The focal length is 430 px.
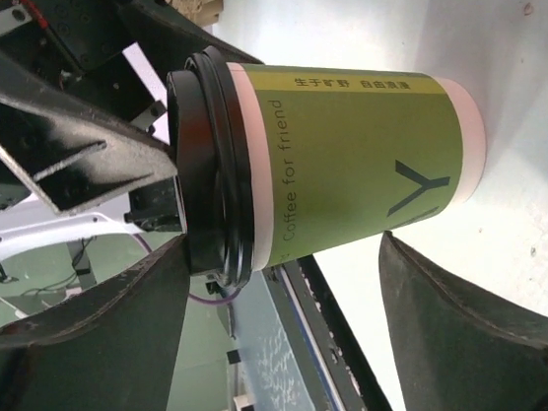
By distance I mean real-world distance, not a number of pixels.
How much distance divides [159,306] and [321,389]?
34.4 cm

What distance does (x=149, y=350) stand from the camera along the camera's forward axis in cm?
10.1

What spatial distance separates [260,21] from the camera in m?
0.430

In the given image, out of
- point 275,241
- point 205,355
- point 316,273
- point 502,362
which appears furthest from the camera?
point 205,355

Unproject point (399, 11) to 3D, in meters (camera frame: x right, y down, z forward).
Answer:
(0.063, -0.098, 0.208)

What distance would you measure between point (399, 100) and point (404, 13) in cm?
8.3

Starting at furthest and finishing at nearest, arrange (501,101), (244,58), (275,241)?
(244,58) > (501,101) > (275,241)

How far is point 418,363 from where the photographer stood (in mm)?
104

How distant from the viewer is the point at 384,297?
0.455 ft

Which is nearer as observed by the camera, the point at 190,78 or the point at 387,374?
the point at 190,78

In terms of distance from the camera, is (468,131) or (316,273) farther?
(316,273)

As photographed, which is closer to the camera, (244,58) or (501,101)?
(501,101)

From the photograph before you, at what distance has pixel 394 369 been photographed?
10.77 inches

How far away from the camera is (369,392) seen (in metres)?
0.317

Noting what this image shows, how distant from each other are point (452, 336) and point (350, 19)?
22.5 centimetres

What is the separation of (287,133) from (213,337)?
1090mm

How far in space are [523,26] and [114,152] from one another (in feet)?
0.543

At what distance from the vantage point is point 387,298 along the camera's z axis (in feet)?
0.440

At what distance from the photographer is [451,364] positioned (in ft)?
0.273

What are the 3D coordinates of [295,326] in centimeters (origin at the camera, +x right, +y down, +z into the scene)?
(2.3, 13.2, 46.5)

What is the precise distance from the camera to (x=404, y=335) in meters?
0.115

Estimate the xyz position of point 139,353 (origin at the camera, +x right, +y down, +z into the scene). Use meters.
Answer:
(-0.030, 0.033, 0.095)

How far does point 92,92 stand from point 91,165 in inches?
2.54
